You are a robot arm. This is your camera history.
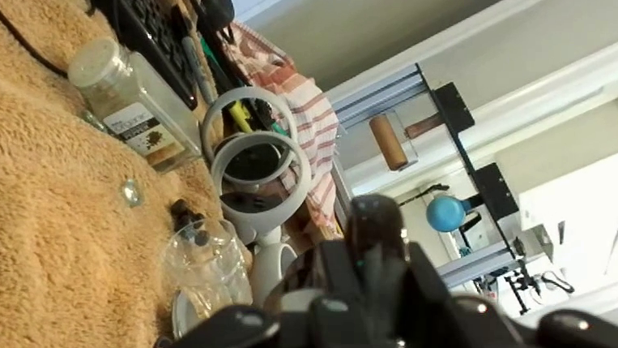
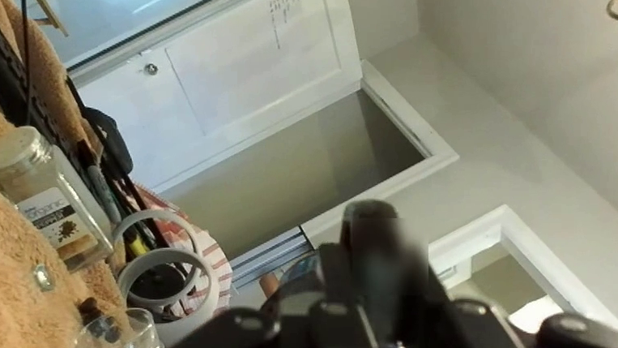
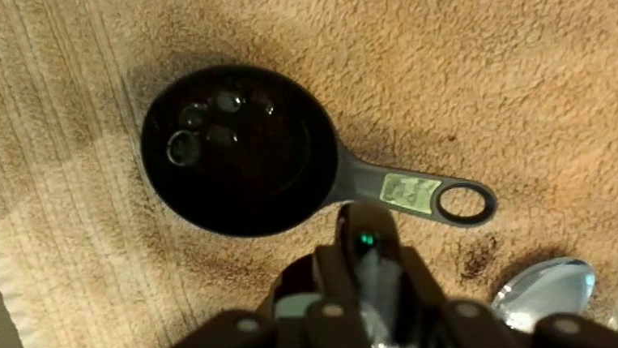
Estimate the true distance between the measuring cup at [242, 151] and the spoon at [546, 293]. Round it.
They're about 18 centimetres apart.
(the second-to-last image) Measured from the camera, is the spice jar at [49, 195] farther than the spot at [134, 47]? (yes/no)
no
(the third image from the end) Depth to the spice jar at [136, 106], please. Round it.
Maybe 39 centimetres.
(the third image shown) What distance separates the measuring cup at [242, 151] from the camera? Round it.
It's 31 centimetres away.
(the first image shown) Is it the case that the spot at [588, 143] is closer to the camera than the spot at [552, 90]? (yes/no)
no
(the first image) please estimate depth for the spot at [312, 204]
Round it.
93 centimetres, roughly.
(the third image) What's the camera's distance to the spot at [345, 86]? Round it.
Roughly 31 centimetres from the viewpoint.
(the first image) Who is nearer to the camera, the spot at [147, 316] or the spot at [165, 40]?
Going with the spot at [147, 316].
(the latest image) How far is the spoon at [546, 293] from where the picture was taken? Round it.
Its depth is about 32 centimetres.
